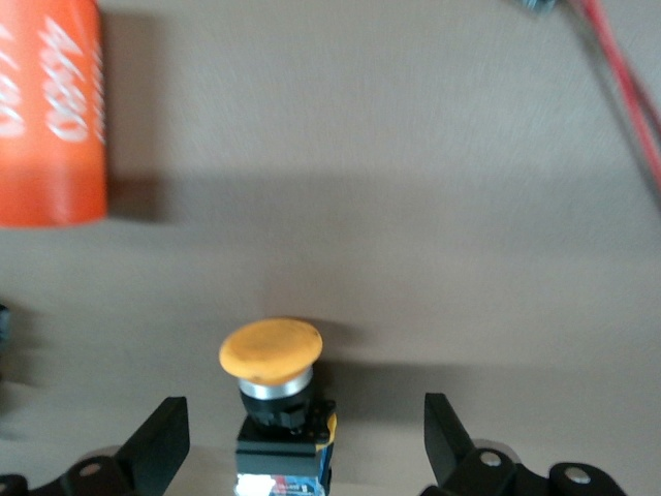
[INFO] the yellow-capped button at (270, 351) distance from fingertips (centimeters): 3.1
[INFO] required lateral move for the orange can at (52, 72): left
